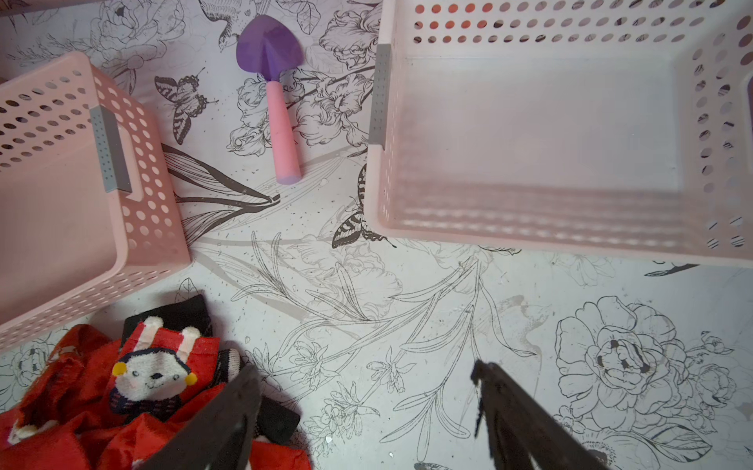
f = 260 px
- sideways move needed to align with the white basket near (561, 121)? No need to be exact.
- right 19 cm
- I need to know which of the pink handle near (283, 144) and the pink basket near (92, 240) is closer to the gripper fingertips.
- the pink handle
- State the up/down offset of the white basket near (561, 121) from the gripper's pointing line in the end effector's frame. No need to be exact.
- up 6 cm
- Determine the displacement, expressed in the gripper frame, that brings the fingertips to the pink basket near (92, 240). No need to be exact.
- left 32 cm, down 6 cm and forward 20 cm
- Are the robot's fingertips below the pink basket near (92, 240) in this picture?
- yes
